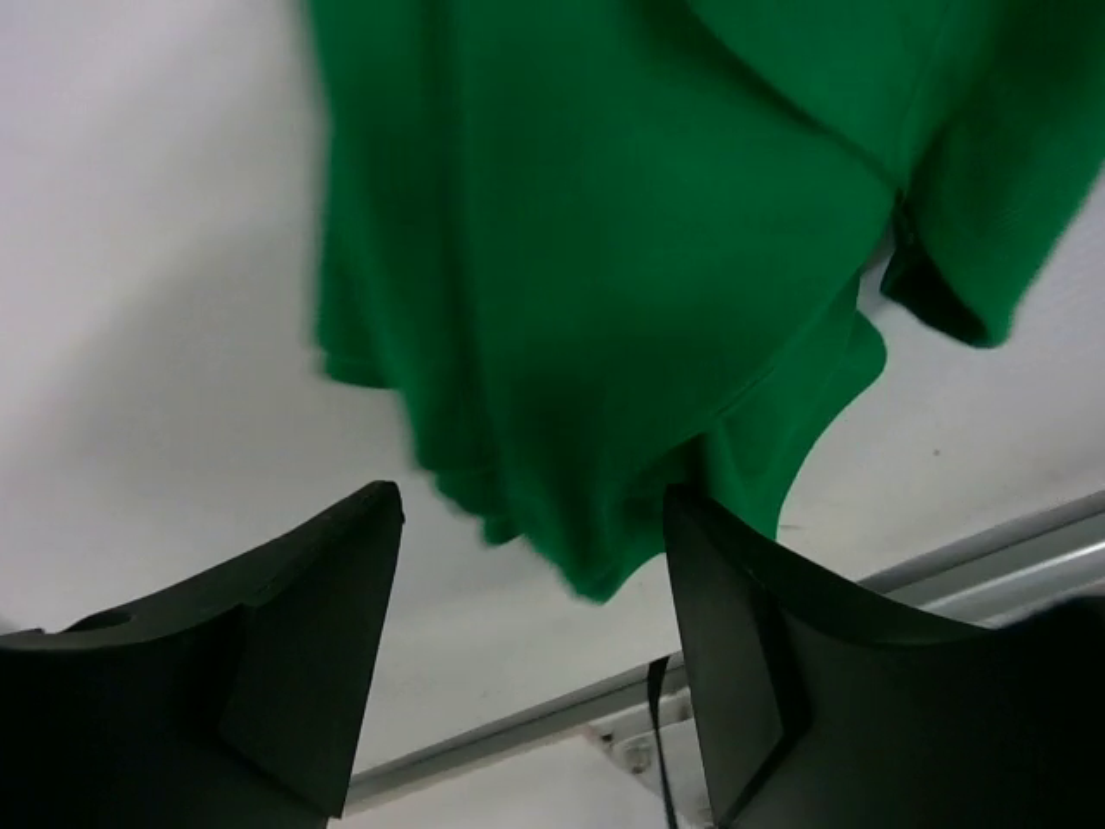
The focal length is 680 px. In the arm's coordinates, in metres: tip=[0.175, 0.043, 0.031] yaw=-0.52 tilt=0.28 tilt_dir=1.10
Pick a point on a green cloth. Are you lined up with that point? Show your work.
Green cloth: pixel (608, 211)
Going straight down, the gripper lands at: (532, 466)
Error right in the image ≈ 0.016 m
Error up in the image ≈ 0.059 m
Image right, in the arm's axes = (cos(yaw), sin(yaw)) = (cos(-0.52), sin(-0.52)) = (0.868, -0.497)
Image up, in the arm's axes = (-sin(yaw), cos(yaw)) = (0.497, 0.868)
Move = error right * image right + error up * image up = 0.016 * (0.868, -0.497) + 0.059 * (0.497, 0.868) = (0.043, 0.043) m
Target = tip + move = (0.175, 0.043) + (0.043, 0.043) = (0.218, 0.086) m
Length of the move = sqrt(0.043^2 + 0.043^2) = 0.061 m
Lined up (within 0.02 m)? 0.061 >= 0.02, so no
